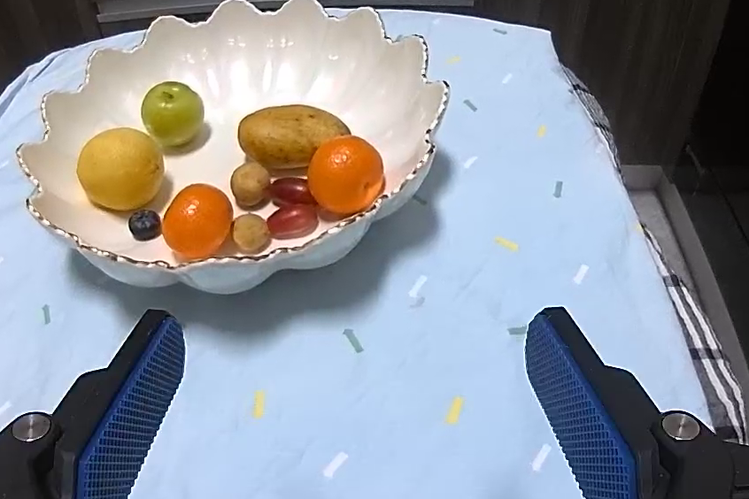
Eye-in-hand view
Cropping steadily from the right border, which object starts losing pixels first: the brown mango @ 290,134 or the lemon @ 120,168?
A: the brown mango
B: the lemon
A
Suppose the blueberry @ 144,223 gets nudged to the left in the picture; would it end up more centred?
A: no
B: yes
A
